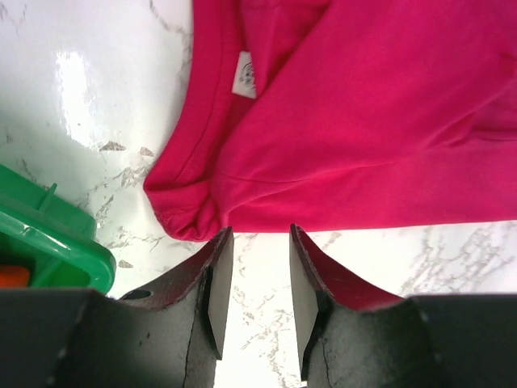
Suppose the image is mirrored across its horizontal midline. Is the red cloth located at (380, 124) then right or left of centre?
right
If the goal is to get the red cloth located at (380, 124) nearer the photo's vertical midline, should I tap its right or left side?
right
